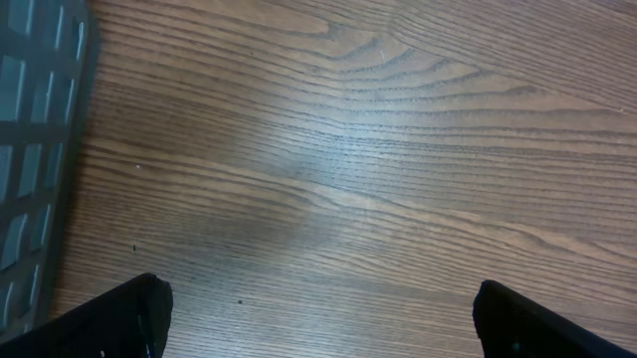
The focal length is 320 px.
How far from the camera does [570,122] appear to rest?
0.291 m

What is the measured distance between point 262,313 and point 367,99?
0.193 metres

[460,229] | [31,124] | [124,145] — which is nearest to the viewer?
[31,124]

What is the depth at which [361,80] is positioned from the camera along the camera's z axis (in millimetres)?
255

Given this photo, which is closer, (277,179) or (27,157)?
(27,157)

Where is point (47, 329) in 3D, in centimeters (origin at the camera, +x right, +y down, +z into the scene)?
(-5.3, 2.9, 6.2)

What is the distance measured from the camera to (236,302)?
259 millimetres

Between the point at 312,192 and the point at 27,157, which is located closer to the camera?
the point at 27,157

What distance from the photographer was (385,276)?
0.910ft

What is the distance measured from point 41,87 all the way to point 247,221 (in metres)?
0.147

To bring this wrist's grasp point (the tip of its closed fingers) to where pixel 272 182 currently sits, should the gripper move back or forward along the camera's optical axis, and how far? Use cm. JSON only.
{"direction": "forward", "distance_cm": 15.7}

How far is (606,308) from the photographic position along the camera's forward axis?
1.055 feet

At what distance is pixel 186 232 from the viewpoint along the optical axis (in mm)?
246

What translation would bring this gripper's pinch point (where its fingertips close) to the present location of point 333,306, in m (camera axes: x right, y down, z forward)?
(0.013, 0.073, 0.177)

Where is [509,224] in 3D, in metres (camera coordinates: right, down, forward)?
(0.172, 0.040, 0.292)

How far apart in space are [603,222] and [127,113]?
429 millimetres

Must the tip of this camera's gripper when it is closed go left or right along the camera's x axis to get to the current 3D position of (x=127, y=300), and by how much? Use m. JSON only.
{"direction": "left", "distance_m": 0.047}

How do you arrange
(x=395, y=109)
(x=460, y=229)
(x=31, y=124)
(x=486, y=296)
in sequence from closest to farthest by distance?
(x=486, y=296) < (x=31, y=124) < (x=395, y=109) < (x=460, y=229)

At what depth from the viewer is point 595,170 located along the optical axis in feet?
0.988

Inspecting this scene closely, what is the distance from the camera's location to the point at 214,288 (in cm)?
25.4

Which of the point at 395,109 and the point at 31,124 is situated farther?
the point at 395,109

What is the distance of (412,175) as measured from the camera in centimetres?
27.1

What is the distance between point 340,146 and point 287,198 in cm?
5.9

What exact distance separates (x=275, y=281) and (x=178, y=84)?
16.9 cm

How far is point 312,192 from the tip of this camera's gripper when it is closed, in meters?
0.165

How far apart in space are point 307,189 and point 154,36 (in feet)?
0.511

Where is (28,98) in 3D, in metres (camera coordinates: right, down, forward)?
(-0.134, -0.037, 0.147)
